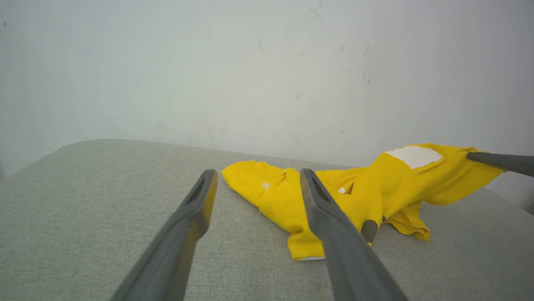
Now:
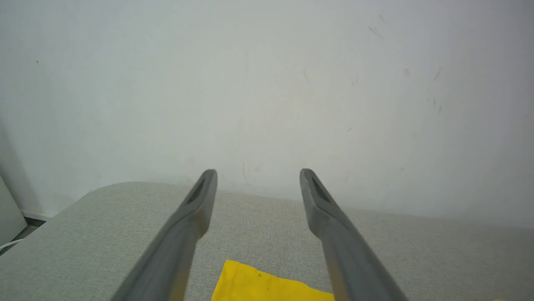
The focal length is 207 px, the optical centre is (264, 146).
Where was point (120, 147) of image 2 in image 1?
[91, 113]
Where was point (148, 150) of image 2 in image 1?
[119, 115]
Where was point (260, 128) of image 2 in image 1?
[223, 94]
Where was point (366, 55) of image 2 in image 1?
[309, 32]
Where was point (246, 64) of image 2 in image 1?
[209, 35]
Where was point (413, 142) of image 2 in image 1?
[348, 106]
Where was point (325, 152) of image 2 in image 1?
[279, 115]
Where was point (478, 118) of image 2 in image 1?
[396, 87]
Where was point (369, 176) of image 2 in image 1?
[314, 136]
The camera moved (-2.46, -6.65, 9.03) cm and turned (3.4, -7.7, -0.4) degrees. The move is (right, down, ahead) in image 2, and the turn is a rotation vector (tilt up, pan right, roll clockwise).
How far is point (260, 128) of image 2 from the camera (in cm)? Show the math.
In image 1: (223, 94)
Lens distortion: small
Corrected for the turn = (223, 94) rotated by (-3.4, 7.7, 0.4) degrees = (252, 107)
Parallax in y = 107 - 128 = -21 px
Pixels from centre = 107 - 146 = -39 px
Depth = (focal length · move down - pixels from centre · move ahead) / parallax = (207 · (-6.65) - (-39) · 9.03) / (-21) = (-1376.55 - (-352.17)) / (-21) = -1024.38 / (-21) = 48.8 cm
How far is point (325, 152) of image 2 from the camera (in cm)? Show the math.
In image 1: (279, 115)
Lens distortion: small
Corrected for the turn = (279, 115) rotated by (-3.4, 7.7, 0.4) degrees = (307, 127)
Parallax in y = 127 - 152 = -25 px
Pixels from centre = 127 - 146 = -19 px
Depth = (focal length · move down - pixels from centre · move ahead) / parallax = (207 · (-6.65) - (-19) · 9.03) / (-25) = (-1376.55 - (-171.57)) / (-25) = -1204.98 / (-25) = 48.2 cm
